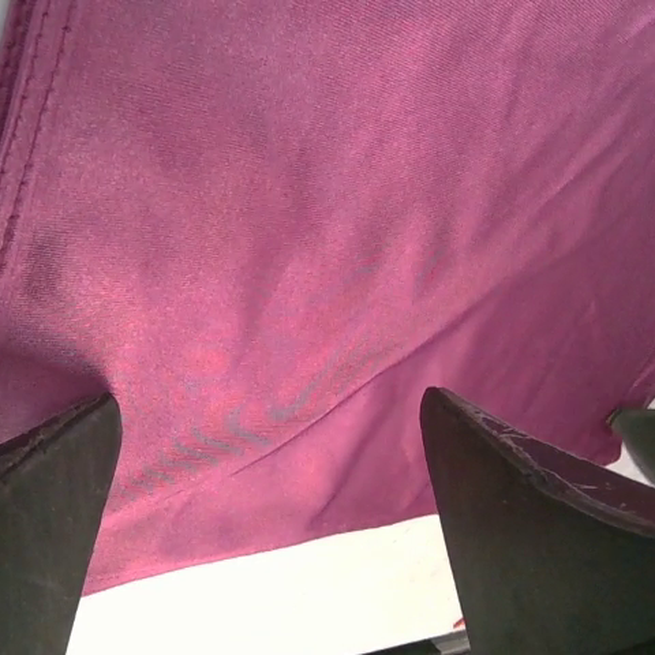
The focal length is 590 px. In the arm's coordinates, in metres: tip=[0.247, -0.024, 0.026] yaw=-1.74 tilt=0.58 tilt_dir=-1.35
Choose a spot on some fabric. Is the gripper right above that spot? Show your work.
Fabric: pixel (328, 205)
Where the gripper would land: (221, 355)
Error right in the picture ≈ 0.033 m
Error up in the picture ≈ 0.037 m
Picture right, in the arm's axes = (cos(yaw), sin(yaw)) = (cos(-1.74), sin(-1.74)) = (-0.168, -0.986)
Picture up, in the arm's axes = (-sin(yaw), cos(yaw)) = (0.986, -0.168)
Move = error right · picture right + error up · picture up = 0.033 · (-0.168, -0.986) + 0.037 · (0.986, -0.168) = (0.031, -0.039) m
Target = tip + move = (0.247, -0.024) + (0.031, -0.039) = (0.278, -0.063) m
Length of the move = √(0.031² + (-0.039)²) = 0.050 m
Lined up (within 0.02 m)? 0.050 ≥ 0.02, so no
